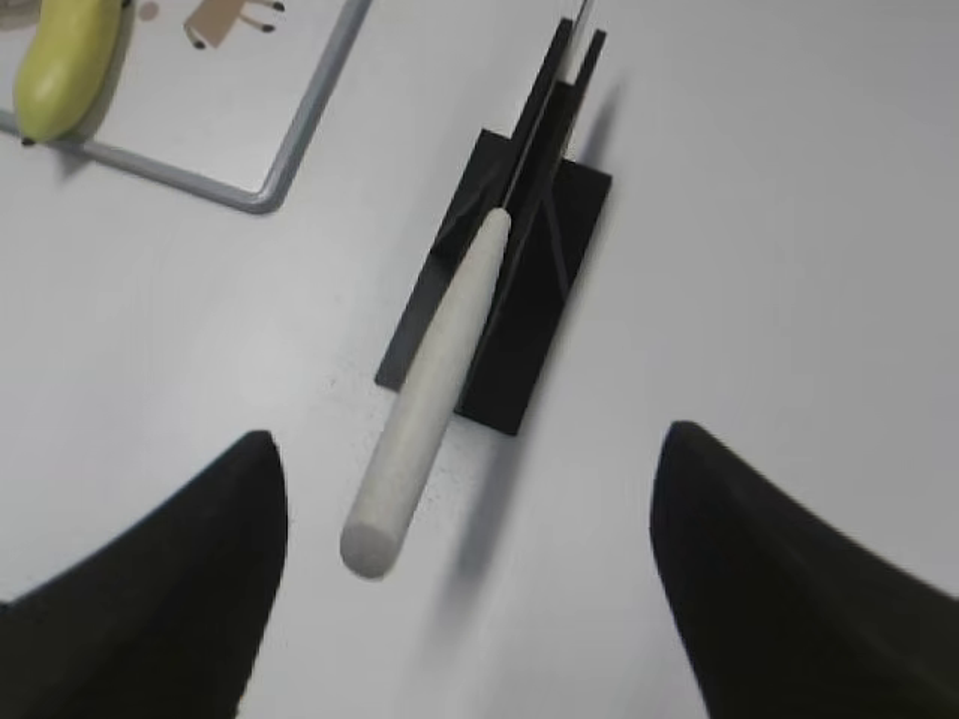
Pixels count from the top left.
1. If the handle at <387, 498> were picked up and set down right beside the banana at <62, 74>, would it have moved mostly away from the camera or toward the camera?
away from the camera
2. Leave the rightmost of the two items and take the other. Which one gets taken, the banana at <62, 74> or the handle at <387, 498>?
the banana
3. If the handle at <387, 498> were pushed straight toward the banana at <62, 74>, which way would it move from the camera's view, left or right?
left
